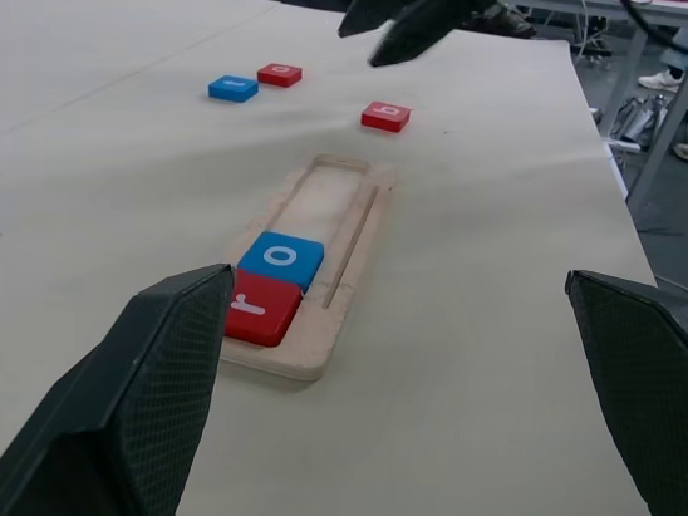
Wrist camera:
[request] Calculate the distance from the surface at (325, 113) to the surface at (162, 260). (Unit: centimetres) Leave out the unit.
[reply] 21.4
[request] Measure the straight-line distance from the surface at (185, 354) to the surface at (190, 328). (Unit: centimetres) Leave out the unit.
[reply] 0.4
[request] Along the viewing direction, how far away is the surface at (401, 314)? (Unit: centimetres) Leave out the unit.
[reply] 21.8
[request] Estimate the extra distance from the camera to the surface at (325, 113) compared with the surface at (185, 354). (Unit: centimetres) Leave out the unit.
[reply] 32.4
